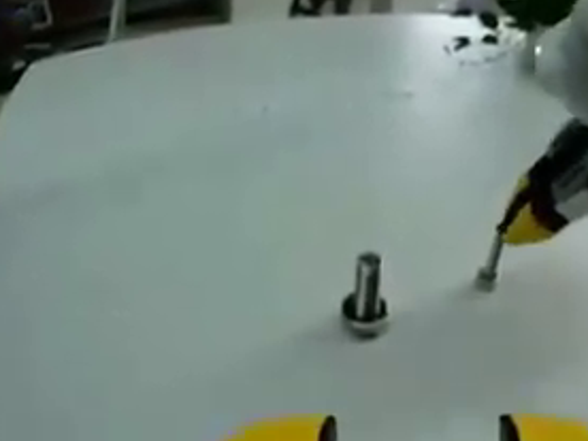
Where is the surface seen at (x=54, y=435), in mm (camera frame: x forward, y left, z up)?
(274, 189, -152)

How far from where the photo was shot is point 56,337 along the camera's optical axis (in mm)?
346

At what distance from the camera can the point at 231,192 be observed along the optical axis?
1.647 feet

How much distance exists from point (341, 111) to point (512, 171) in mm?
271

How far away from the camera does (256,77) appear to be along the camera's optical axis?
0.794 meters

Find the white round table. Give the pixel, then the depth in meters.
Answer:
(169, 167), 0.551 meters

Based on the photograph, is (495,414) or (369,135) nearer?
(495,414)

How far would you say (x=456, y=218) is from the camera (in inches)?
17.94

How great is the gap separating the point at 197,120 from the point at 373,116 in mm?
266

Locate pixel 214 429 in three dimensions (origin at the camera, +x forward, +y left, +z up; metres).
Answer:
(0.284, 0.061, -0.140)

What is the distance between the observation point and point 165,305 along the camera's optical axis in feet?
1.229

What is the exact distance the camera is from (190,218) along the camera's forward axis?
0.468 m

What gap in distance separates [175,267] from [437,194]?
29.3cm

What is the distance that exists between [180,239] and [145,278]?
5.7 centimetres

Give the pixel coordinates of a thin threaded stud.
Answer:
[491, 263]

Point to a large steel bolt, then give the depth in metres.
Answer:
[367, 290], 0.320 metres

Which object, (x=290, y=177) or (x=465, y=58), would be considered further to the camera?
(x=465, y=58)

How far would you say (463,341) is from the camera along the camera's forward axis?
0.329 m

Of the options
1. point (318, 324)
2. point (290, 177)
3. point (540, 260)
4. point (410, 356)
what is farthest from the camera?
point (290, 177)

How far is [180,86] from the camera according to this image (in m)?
0.776
